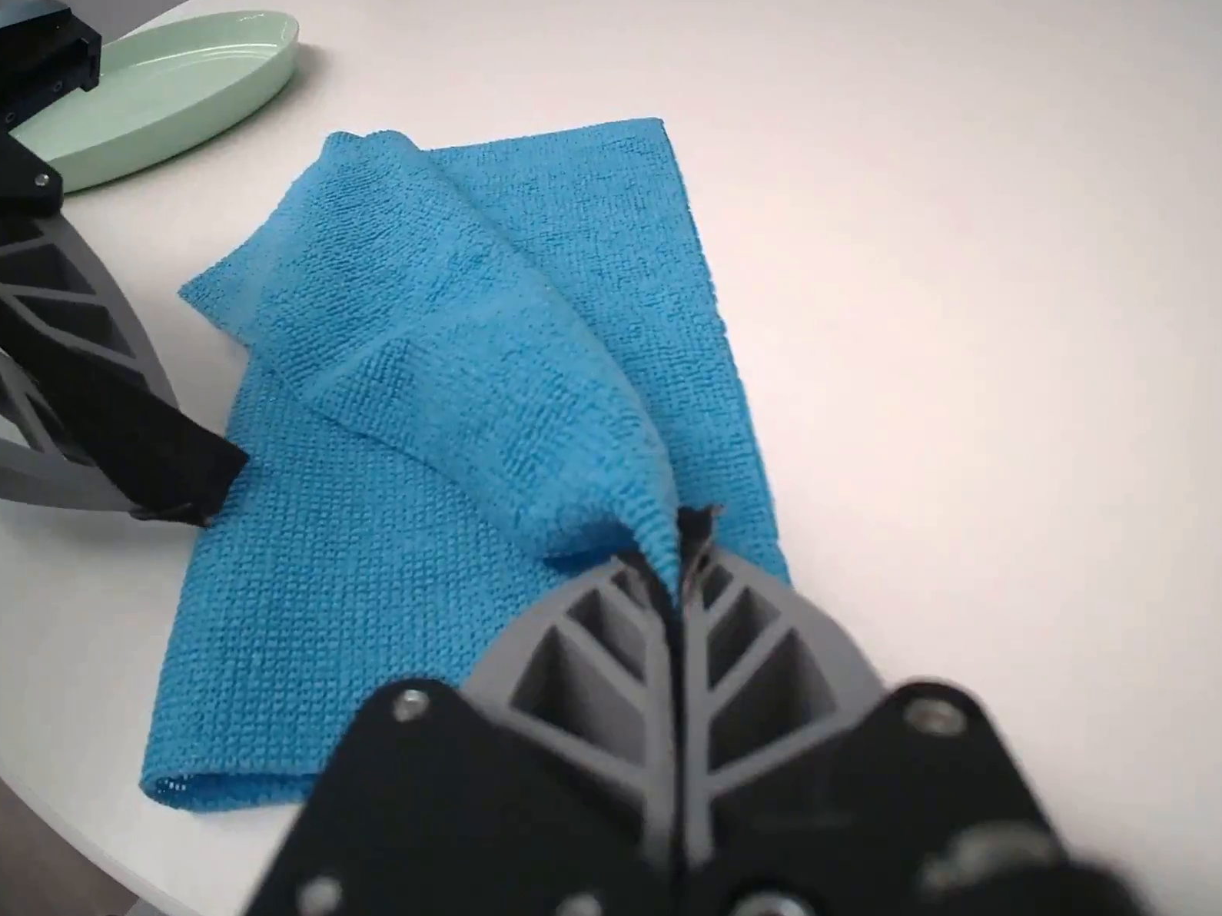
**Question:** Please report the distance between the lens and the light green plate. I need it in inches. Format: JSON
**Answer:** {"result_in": 15}

